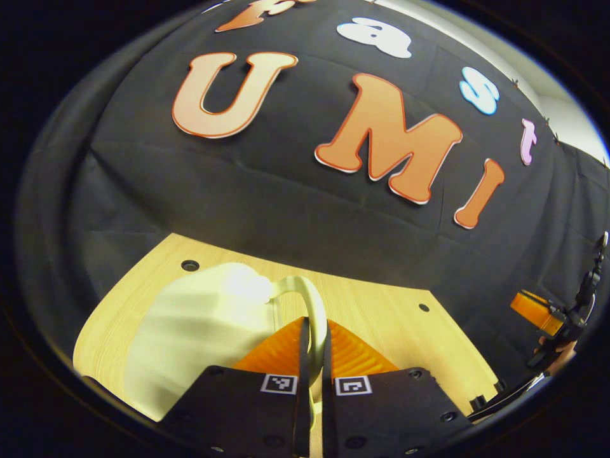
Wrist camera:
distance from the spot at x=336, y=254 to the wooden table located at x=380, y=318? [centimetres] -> 29.4 centimetres.
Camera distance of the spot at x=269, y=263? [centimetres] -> 70.3 centimetres.
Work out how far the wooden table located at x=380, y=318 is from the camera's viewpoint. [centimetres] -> 58.2 centimetres.
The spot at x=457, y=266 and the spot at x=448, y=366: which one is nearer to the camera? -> The spot at x=448, y=366.
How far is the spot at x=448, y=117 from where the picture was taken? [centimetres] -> 41.3 centimetres.
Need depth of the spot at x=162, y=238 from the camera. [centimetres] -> 65.9 centimetres.
